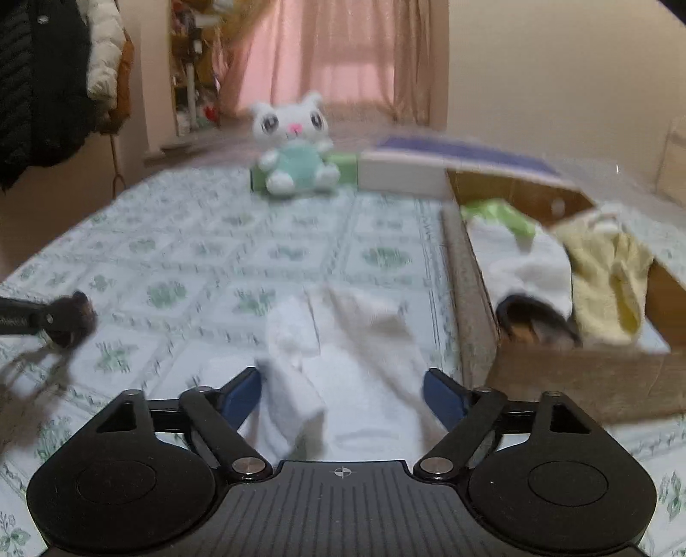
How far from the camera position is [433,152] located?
498 mm

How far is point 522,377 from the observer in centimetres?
13.5

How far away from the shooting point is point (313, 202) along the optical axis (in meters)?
0.452

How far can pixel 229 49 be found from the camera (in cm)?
154.5

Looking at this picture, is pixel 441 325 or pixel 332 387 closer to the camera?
pixel 332 387

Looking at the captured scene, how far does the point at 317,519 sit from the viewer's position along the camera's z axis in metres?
0.047

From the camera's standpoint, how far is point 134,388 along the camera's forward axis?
0.581ft

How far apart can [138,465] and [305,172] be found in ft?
1.515

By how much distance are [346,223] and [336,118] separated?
1767 mm

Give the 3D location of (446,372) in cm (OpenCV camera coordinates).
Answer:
(6.7, 4.9, 19.5)

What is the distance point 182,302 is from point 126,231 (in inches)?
9.58

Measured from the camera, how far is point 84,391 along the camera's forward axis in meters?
0.168

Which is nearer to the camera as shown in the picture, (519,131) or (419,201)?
(419,201)

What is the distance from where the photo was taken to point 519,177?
0.380 metres

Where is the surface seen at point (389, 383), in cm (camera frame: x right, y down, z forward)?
(2.5, 4.7, 16.8)

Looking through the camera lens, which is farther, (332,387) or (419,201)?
(419,201)

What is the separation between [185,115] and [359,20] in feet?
3.941
